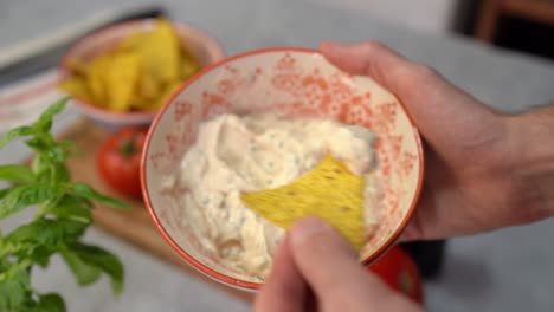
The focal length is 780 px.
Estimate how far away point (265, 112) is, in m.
0.50
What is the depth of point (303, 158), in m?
0.45
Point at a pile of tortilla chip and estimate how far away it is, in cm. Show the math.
Position in the image: (134, 71)
Opposite edges: (65, 91), (191, 53)
Apparent span = sqrt((191 - 65)^2 + (91 - 53)^2) = 132 px
Real span: about 11.0 cm
Distance = focal length * real span / apparent span = 780 * 11.0 / 132 = 65.0 cm
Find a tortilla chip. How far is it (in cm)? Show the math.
Position in the image: (316, 200)
Opposite edges: (240, 196), (362, 201)
Apparent span = sqrt((362 - 240)^2 + (201 - 196)^2) = 122 px
Real span: about 6.6 cm
Distance = focal length * real span / apparent span = 780 * 6.6 / 122 = 42.2 cm
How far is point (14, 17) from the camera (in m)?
0.83
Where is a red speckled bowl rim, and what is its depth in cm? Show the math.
Position in the image: (226, 277)
Opposite edges: (141, 173), (420, 182)
Apparent span = sqrt((420 - 141)^2 + (182 - 173)^2) = 279 px
Real span: about 13.8 cm
Distance = focal length * real span / apparent span = 780 * 13.8 / 279 = 38.6 cm
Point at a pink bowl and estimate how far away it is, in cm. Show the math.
Position in the image: (285, 98)
Opposite edges: (143, 153), (413, 127)
Apparent span = sqrt((413 - 143)^2 + (153 - 127)^2) = 271 px
Real span: about 15.9 cm
Distance = focal length * real span / apparent span = 780 * 15.9 / 271 = 45.8 cm
